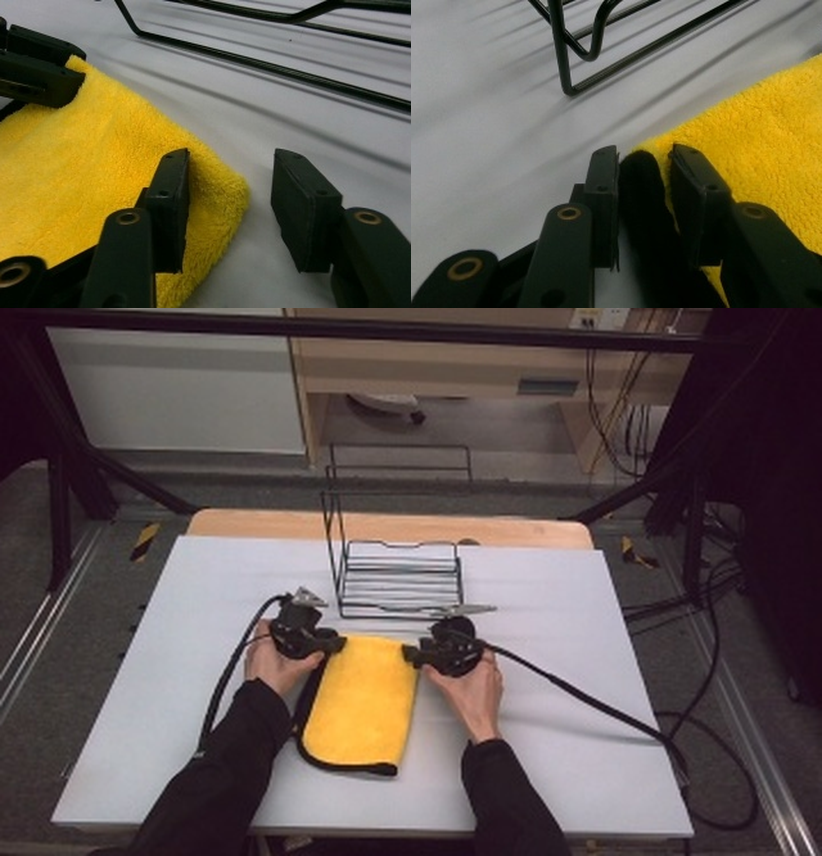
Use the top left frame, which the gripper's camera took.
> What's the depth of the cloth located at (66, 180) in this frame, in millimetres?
119 mm
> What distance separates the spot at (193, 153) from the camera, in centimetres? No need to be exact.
10 cm
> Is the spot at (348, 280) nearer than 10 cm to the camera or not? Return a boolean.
True
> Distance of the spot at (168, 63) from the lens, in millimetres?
169 mm
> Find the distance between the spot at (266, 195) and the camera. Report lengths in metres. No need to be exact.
0.11 m
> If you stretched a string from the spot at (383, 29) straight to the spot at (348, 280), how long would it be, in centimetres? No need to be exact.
13 cm
